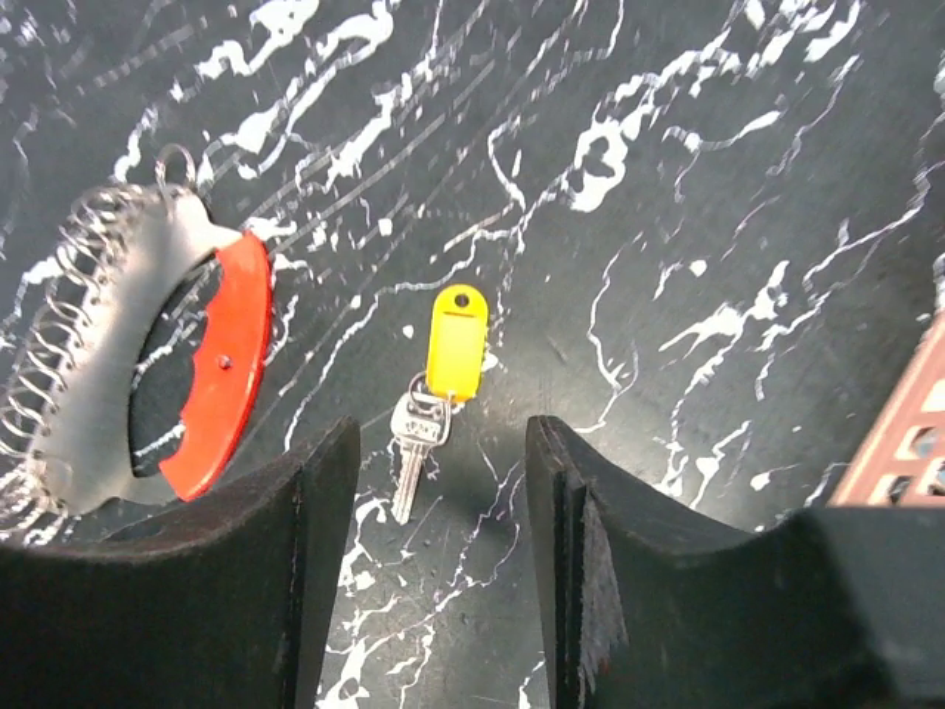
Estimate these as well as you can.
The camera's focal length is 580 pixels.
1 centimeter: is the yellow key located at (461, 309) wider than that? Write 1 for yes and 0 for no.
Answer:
1
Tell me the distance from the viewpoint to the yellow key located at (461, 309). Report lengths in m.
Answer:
Roughly 0.235 meters.
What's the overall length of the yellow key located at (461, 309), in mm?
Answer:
Around 46 millimeters, longest side.
